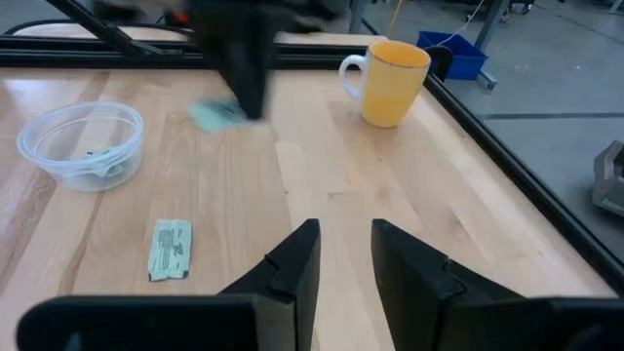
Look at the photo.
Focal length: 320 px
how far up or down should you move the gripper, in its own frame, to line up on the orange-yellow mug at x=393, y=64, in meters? It's 0.049 m up.
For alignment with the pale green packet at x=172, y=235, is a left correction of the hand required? yep
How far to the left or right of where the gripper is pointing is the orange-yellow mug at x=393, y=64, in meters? 0.087 m to the right or so.
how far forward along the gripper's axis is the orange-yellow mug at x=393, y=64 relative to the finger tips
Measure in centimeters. 31.6 cm along the approach axis.
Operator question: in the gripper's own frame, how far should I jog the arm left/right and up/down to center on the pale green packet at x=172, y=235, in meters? Go 0.140 m to the left and 0.095 m down.
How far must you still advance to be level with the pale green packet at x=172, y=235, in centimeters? The pale green packet at x=172, y=235 is 15.4 cm ahead.
